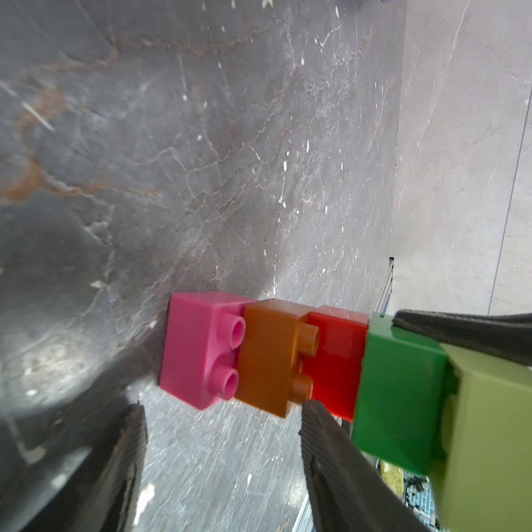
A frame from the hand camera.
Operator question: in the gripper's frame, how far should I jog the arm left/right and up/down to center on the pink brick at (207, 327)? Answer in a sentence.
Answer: Aligning the claw with the pink brick at (207, 327) in the gripper's frame takes 0.005 meters to the left and 0.028 meters up.
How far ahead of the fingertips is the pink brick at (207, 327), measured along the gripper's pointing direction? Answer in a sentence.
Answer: The forward distance from the fingertips along the tool axis to the pink brick at (207, 327) is 0.011 meters.
